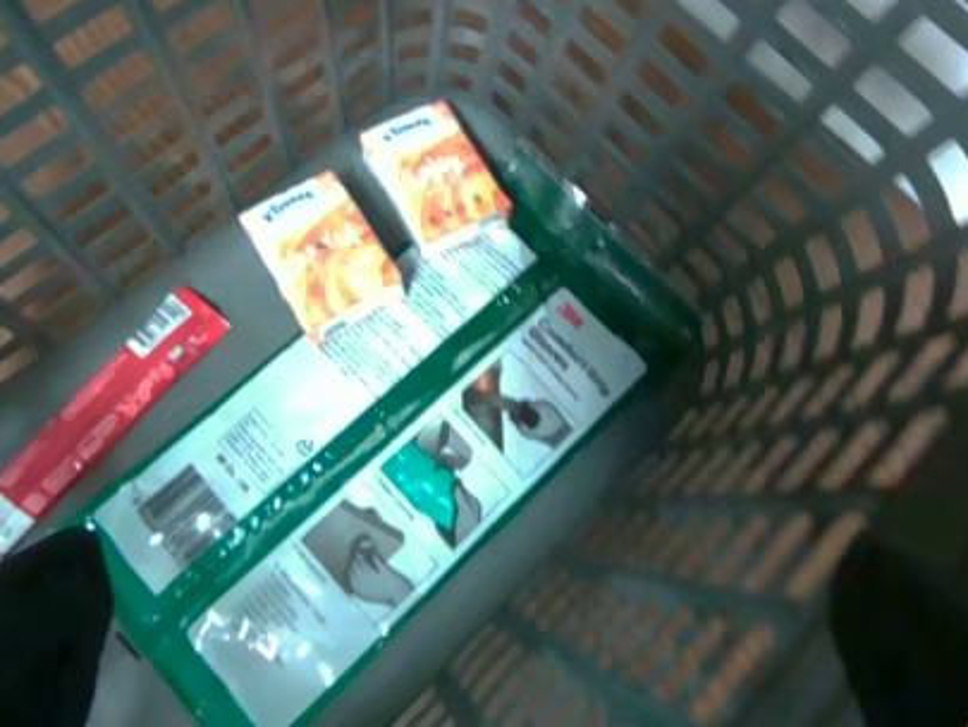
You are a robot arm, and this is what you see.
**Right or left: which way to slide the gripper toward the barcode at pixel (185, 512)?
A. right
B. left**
B.

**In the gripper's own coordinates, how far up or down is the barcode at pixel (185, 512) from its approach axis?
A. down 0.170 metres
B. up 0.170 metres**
A.

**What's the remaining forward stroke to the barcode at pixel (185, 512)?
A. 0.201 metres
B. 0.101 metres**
A.

